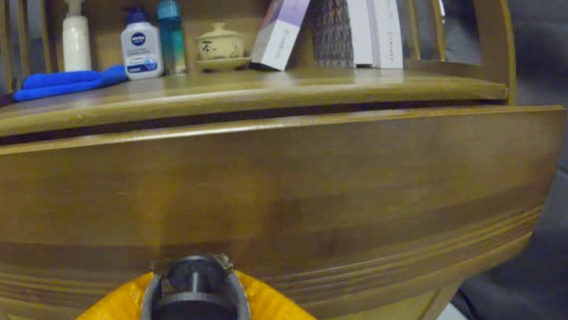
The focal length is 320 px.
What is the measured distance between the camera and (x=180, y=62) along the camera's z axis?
18.08 inches

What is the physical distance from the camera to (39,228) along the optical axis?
130 mm

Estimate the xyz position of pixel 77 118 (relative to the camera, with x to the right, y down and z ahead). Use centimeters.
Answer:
(-12.2, -2.9, 15.9)

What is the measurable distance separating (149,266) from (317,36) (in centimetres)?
47.3

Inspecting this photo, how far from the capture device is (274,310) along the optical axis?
110 millimetres

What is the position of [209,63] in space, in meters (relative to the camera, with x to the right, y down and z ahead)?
(-0.101, -0.159, 0.422)

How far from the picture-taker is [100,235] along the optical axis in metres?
0.138

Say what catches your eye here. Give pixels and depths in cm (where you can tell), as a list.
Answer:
- white-and-blue lotion bottle (141, 44): 42.0 cm
- wooden countertop (202, 94)
- folded blue cloth (69, 82): 32.9 cm
- white pump bottle (76, 32): 38.0 cm

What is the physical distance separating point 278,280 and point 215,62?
1.178 ft

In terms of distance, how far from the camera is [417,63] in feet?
1.157

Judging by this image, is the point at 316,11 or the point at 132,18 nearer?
the point at 132,18

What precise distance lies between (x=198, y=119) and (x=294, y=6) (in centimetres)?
24.8

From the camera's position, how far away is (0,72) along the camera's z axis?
28.5cm

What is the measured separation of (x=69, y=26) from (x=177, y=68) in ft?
0.661

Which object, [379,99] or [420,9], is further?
[420,9]

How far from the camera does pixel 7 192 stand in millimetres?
119

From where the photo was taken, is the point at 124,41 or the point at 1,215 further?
the point at 124,41

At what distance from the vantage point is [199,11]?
459 millimetres
